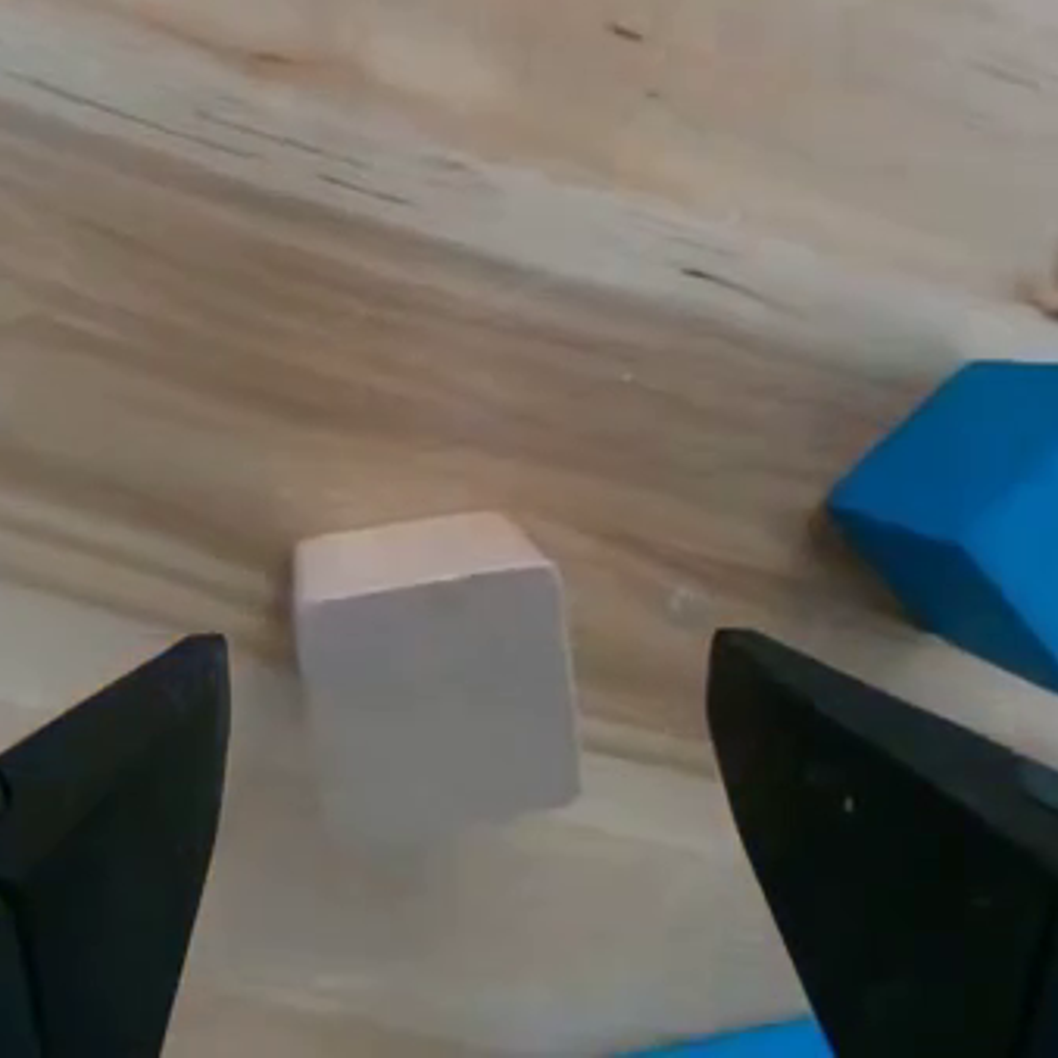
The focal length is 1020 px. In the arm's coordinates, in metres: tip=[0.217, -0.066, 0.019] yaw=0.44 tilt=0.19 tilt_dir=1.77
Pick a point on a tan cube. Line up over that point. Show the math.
Tan cube: at (432, 675)
Where the gripper would land: (474, 647)
Offset right in the picture ≈ -0.004 m
Offset up in the picture ≈ -0.004 m
Picture right, in the arm's axes = (cos(yaw), sin(yaw)) = (cos(0.44), sin(0.44)) = (0.905, 0.426)
Picture up, in the arm's axes = (-sin(yaw), cos(yaw)) = (-0.426, 0.905)
Move = offset right × picture right + offset up × picture up = -0.004 × (0.905, 0.426) + (-0.004) × (-0.426, 0.905) = (-0.002, -0.005) m
Goal = tip + move = (0.217, -0.066) + (-0.002, -0.005) = (0.215, -0.071) m
Distance to move = √((-0.002)² + (-0.005)²) = 0.005 m
Lined up before moving (within 0.02 m)? 0.005 < 0.02, so yes
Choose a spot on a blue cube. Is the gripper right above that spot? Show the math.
Blue cube: at (1056, 522)
Where the gripper would land: (474, 647)
Offset right in the picture ≈ 0.069 m
Offset up in the picture ≈ 0.014 m
Picture right, in the arm's axes = (cos(yaw), sin(yaw)) = (cos(0.44), sin(0.44)) = (0.905, 0.426)
Picture up, in the arm's axes = (-sin(yaw), cos(yaw)) = (-0.426, 0.905)
Move = offset right × picture right + offset up × picture up = 0.069 × (0.905, 0.426) + 0.014 × (-0.426, 0.905) = (0.056, 0.042) m
Goal = tip + move = (0.217, -0.066) + (0.056, 0.042) = (0.273, -0.024) m
Distance to move = √(0.056² + 0.042²) = 0.070 m
Lined up (within 0.02 m)? 0.070 ≥ 0.02, so no
